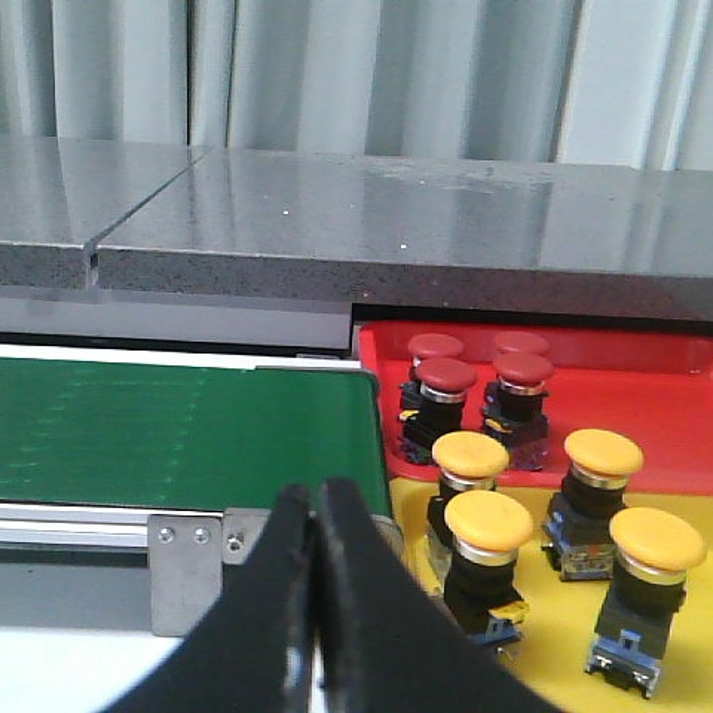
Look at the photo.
### Quick one: is the yellow button near column 489, row 520 under 6 cm wide? Reply YES or NO.
YES

### Which is nearest the camera out of the yellow button near column 489, row 520 and the red tray near column 707, row 415?
The yellow button is closer.

